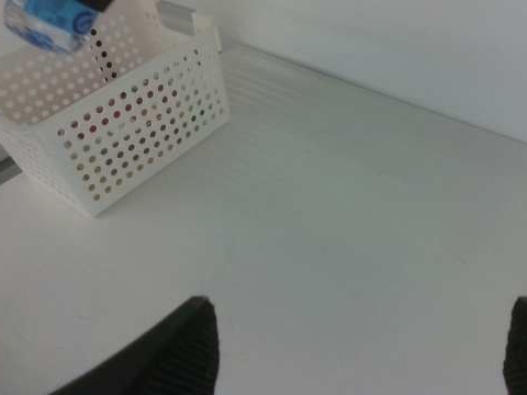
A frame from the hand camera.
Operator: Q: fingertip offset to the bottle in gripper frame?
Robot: left by 9.6 in, up by 2.5 in, forward by 13.3 in
